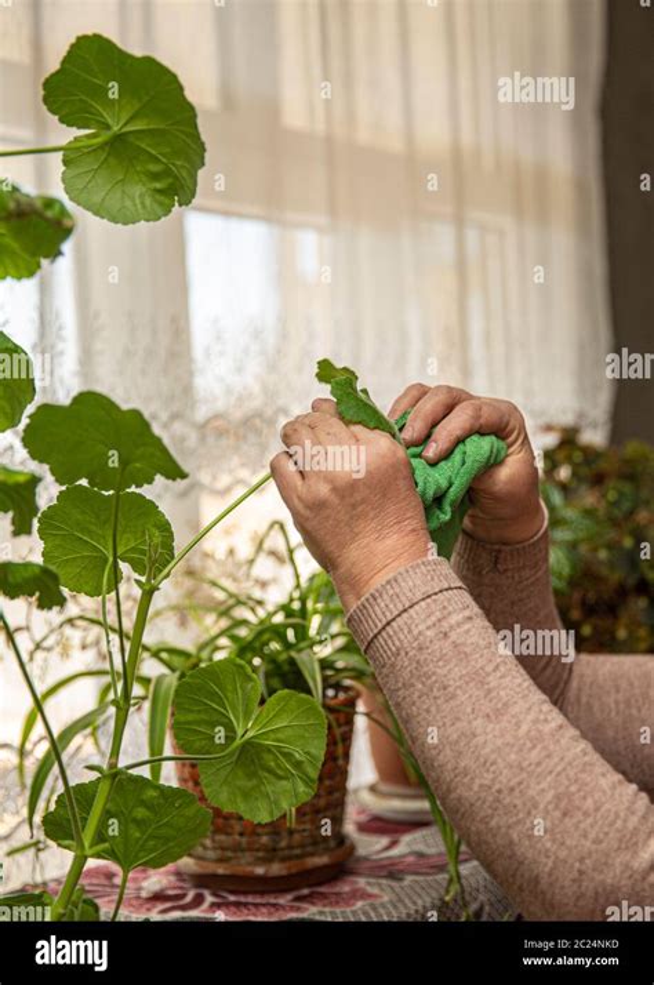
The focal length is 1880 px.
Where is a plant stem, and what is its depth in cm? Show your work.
Pixel: (126, 708)
Edge pixels: (51, 915), (262, 476)
Size in the image = √((262 - 51)² + (915 - 476)²) = 487 px
Real size ≈ 29.5 cm
Depth = focal length · real size / size in the image = 1880 · 29.5 / 487 = 113.9 cm
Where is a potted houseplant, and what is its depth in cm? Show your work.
Pixel: (279, 665)
Edge pixels: (271, 524), (273, 889)
Size in the image = √((273 - 271)² + (889 - 524)²) = 365 px
Real size ≈ 32.0 cm
Depth = focal length · real size / size in the image = 1880 · 32.0 / 365 = 164.8 cm
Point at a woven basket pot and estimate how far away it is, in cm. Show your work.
Pixel: (275, 839)
Edge pixels: (211, 887), (358, 695)
Size in the image = √((358 - 211)² + (887 - 695)²) = 242 px
Real size ≈ 20.7 cm
Depth = focal length · real size / size in the image = 1880 · 20.7 / 242 = 160.8 cm
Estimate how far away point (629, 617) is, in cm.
218.8
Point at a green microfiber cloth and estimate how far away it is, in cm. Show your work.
Pixel: (451, 483)
Edge pixels: (439, 556), (471, 435)
Size in the image = √((471 - 439)² + (556 - 435)²) = 125 px
Real size ≈ 9.2 cm
Depth = focal length · real size / size in the image = 1880 · 9.2 / 125 = 138.4 cm
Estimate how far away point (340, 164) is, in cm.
212.5
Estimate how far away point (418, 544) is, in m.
1.30
